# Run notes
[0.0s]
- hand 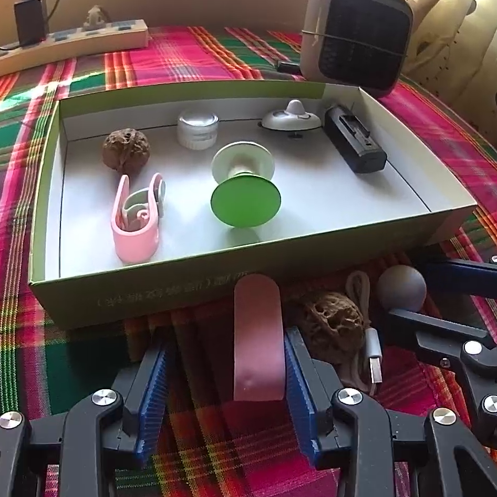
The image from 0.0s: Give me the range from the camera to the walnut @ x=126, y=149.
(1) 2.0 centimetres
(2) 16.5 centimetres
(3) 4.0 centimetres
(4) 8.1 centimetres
(2) 16.5 centimetres
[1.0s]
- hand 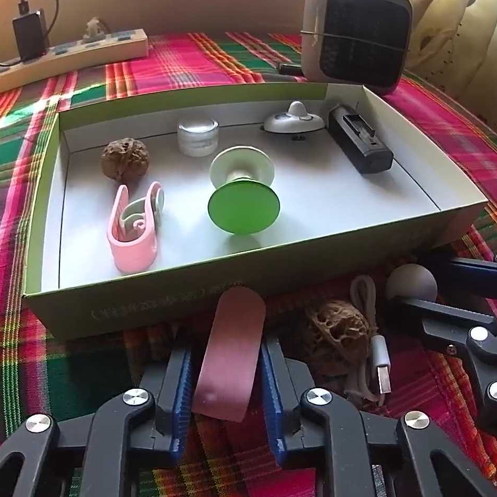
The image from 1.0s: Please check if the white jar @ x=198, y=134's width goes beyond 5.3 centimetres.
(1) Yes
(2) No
(2) No
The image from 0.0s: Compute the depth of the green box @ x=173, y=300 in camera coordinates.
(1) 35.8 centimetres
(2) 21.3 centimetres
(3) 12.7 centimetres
(3) 12.7 centimetres
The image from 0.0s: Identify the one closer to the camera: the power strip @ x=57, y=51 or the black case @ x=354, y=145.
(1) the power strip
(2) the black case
(2) the black case
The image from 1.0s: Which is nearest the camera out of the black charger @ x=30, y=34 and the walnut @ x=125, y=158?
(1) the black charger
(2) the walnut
(2) the walnut
